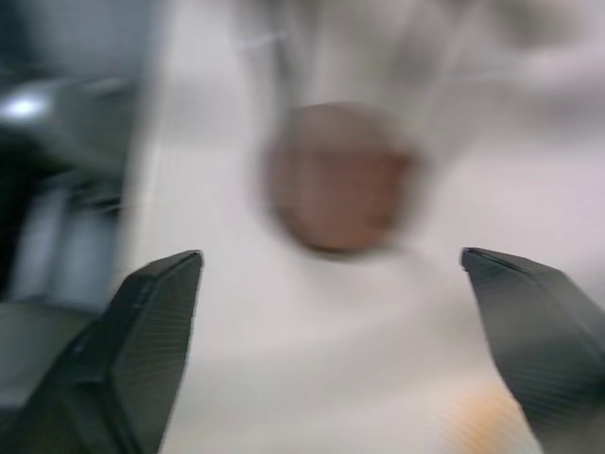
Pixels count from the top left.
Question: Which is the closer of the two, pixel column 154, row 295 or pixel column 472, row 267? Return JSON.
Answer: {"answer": "pixel column 154, row 295"}

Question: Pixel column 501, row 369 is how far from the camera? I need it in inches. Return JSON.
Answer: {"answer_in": 3.3}

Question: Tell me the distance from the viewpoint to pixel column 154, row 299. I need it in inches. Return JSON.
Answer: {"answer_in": 2.8}

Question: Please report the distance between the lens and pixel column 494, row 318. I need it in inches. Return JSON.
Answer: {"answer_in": 3.5}

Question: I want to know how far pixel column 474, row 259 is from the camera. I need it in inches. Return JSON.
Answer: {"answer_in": 3.9}

